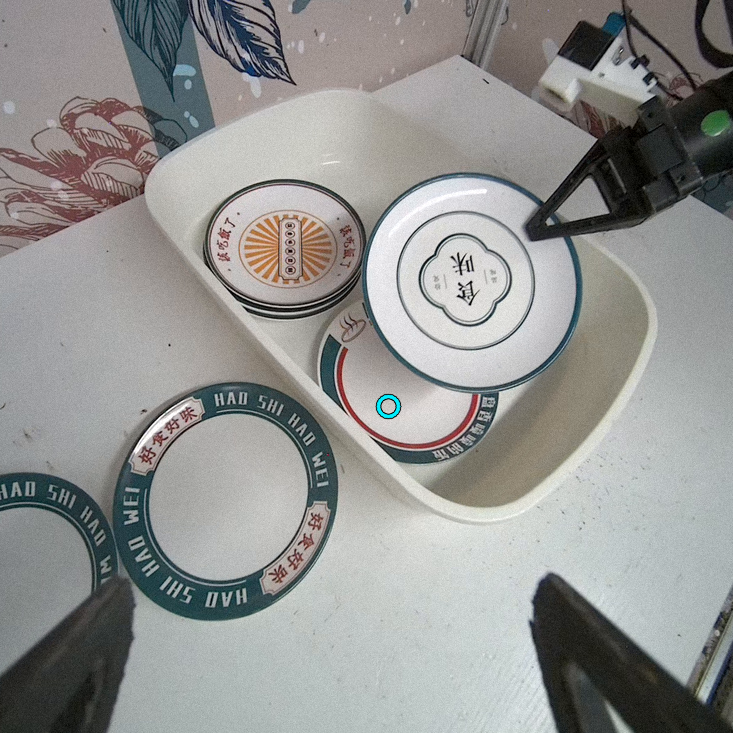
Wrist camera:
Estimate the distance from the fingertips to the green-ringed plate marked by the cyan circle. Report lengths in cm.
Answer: 30.7 cm
